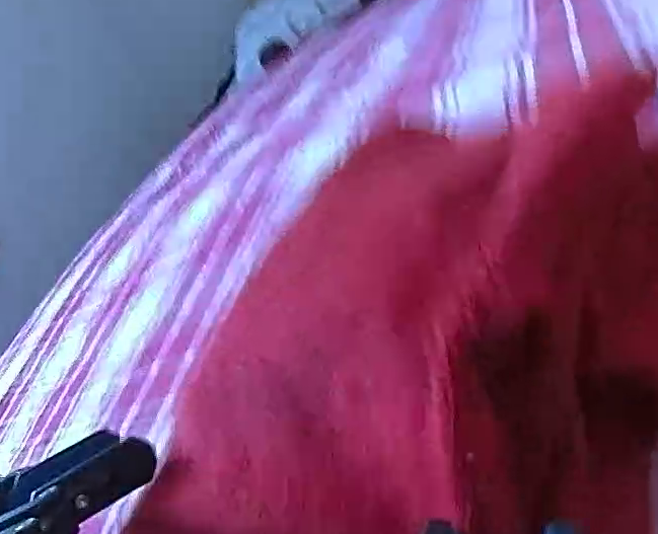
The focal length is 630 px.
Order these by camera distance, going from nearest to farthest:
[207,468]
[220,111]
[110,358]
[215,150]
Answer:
[207,468]
[110,358]
[215,150]
[220,111]

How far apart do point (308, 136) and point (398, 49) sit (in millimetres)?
224

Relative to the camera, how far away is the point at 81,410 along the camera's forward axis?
46.7 cm

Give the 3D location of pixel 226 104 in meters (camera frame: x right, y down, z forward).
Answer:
(-0.234, -0.354, 1.318)

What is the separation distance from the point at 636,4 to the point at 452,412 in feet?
1.614

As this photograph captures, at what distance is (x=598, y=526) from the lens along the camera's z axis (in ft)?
0.453

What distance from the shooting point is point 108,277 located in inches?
29.01

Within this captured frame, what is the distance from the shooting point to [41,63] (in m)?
1.871

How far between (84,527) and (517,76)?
43.7 cm

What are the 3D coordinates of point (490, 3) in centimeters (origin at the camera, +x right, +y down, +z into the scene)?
(18.7, -35.1, 74.2)

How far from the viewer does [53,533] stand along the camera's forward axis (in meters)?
0.175

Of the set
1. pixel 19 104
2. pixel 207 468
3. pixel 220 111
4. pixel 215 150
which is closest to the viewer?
pixel 207 468

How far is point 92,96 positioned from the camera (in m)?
1.993

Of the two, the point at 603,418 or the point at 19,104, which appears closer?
the point at 603,418

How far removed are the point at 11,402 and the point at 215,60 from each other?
168.1 centimetres

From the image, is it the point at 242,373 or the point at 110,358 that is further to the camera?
the point at 110,358

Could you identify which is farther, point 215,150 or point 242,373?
point 215,150

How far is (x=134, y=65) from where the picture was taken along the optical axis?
213.7 cm

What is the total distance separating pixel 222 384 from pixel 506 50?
445 mm

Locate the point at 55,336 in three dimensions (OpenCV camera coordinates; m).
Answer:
(-0.340, 0.069, 0.708)

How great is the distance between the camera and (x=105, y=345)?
1.797 ft

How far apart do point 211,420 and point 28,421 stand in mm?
439

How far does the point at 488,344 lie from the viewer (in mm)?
145
